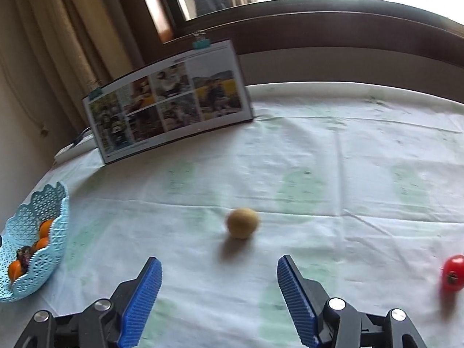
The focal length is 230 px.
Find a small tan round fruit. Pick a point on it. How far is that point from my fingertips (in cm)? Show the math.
Where the fingertips would meet: at (221, 263), depth: about 12.9 cm
Small tan round fruit: at (241, 222), depth: about 18.1 cm
Ahead = object depth - fingertip depth = 18.1 - 12.9 = 5.2 cm
Right of the fingertips: about 1.7 cm
Down from the fingertips: about -2.0 cm
Total distance = sqrt(ahead^2 + right^2 + down^2) = sqrt(5.2^2 + 1.7^2 + (-2.0)^2) = 5.8 cm
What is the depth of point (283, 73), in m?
0.586
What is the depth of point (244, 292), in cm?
15.6
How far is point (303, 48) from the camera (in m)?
0.511
